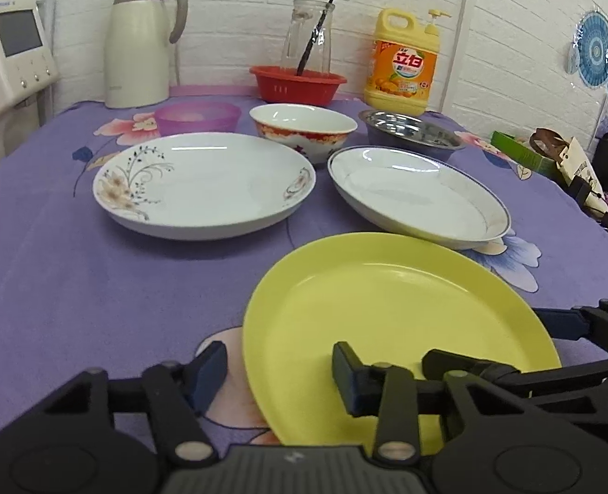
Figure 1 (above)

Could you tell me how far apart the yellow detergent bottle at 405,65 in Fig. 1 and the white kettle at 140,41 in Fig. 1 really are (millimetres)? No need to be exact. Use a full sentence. A straight line from the yellow detergent bottle at 405,65 in Fig. 1 to the white kettle at 140,41 in Fig. 1 would be 517 millimeters long.
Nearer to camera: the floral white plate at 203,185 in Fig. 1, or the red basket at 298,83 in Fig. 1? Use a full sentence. Of the floral white plate at 203,185 in Fig. 1 and the red basket at 298,83 in Fig. 1, the lower depth value goes to the floral white plate.
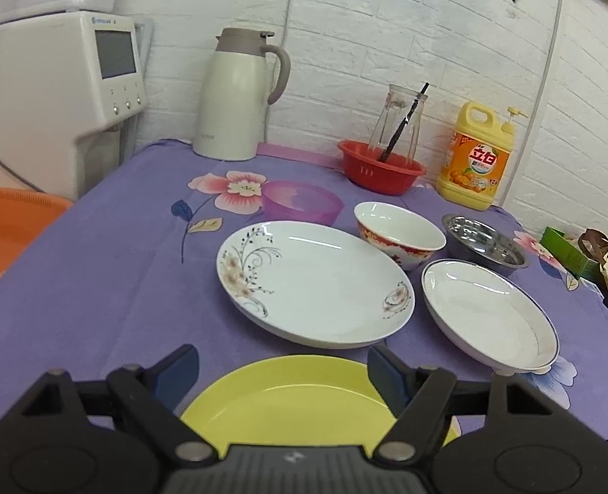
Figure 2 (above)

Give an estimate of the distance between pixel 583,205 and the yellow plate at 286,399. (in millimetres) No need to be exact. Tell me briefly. Straight-line distance, pixel 583,205 to the yellow plate at 286,399: 1168 millimeters.
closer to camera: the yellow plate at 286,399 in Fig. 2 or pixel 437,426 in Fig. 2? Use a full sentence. Out of the yellow plate at 286,399 in Fig. 2 and pixel 437,426 in Fig. 2, closest to the camera is pixel 437,426 in Fig. 2.
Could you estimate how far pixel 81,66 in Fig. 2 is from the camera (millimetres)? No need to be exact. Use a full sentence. The camera sees pixel 81,66 in Fig. 2 at a depth of 419 millimeters.
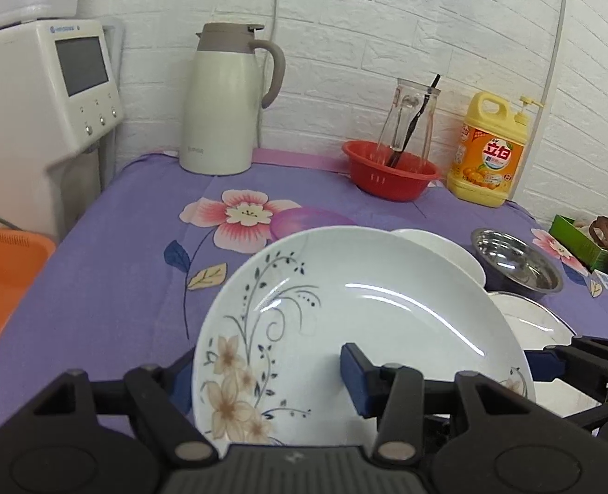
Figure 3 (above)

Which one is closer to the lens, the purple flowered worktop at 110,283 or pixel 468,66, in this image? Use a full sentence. The purple flowered worktop at 110,283 and pixel 468,66 differ in depth, and the closer of them is the purple flowered worktop at 110,283.
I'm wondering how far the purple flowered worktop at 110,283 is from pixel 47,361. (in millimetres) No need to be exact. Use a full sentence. From pixel 47,361 to the purple flowered worktop at 110,283 it is 104 millimeters.
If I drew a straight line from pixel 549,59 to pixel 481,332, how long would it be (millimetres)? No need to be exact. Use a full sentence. The vector from pixel 549,59 to pixel 481,332 has a length of 842 millimeters.
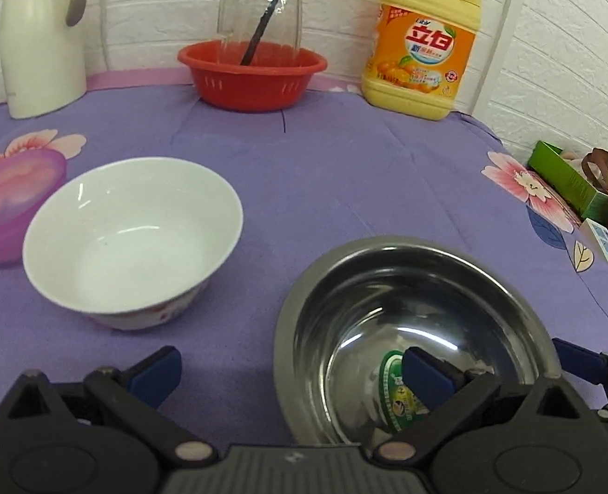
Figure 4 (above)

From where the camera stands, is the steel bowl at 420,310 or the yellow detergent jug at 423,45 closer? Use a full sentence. Of the steel bowl at 420,310 and the yellow detergent jug at 423,45, nearest the camera position is the steel bowl.
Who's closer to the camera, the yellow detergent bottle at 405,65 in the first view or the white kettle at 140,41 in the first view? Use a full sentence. For the yellow detergent bottle at 405,65 in the first view versus the white kettle at 140,41 in the first view, closer to the camera is the white kettle.
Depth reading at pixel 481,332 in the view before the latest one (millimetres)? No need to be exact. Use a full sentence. The depth of pixel 481,332 in the view before the latest one is 172 millimeters.
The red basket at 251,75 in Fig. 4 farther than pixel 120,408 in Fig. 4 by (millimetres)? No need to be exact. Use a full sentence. Compared with pixel 120,408 in Fig. 4, the red basket at 251,75 in Fig. 4 is farther from the lens by 262 millimeters.
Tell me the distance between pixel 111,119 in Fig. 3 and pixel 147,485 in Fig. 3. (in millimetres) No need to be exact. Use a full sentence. From pixel 111,119 in Fig. 3 to pixel 147,485 in Fig. 3 it is 628 millimeters.
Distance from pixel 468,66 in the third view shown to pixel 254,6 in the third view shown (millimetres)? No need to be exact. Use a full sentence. The segment joining pixel 254,6 in the third view shown and pixel 468,66 in the third view shown has a length of 454 millimeters.
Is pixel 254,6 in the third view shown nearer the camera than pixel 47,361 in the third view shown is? no
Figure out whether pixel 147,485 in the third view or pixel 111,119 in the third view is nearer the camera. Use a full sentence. From the camera's viewpoint, the closer of pixel 111,119 in the third view and pixel 147,485 in the third view is pixel 147,485 in the third view.
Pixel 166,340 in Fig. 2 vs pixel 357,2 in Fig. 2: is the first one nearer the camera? yes
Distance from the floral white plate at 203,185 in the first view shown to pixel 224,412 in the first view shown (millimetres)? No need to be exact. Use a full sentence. Going straight from pixel 224,412 in the first view shown to the floral white plate at 203,185 in the first view shown covers 208 millimeters.
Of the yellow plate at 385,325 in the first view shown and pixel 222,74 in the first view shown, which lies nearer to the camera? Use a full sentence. In the comparison between the yellow plate at 385,325 in the first view shown and pixel 222,74 in the first view shown, the closer to the camera is the yellow plate at 385,325 in the first view shown.
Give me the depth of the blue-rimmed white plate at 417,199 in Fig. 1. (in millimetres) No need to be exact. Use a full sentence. The picture puts the blue-rimmed white plate at 417,199 in Fig. 1 at a depth of 328 millimeters.
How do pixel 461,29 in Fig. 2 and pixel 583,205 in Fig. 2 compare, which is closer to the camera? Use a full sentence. Of pixel 583,205 in Fig. 2 and pixel 461,29 in Fig. 2, the one nearer the lens is pixel 461,29 in Fig. 2.
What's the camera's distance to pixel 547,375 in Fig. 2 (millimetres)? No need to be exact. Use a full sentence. The distance between the lens and pixel 547,375 in Fig. 2 is 279 millimeters.
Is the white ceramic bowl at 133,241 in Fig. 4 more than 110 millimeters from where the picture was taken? yes
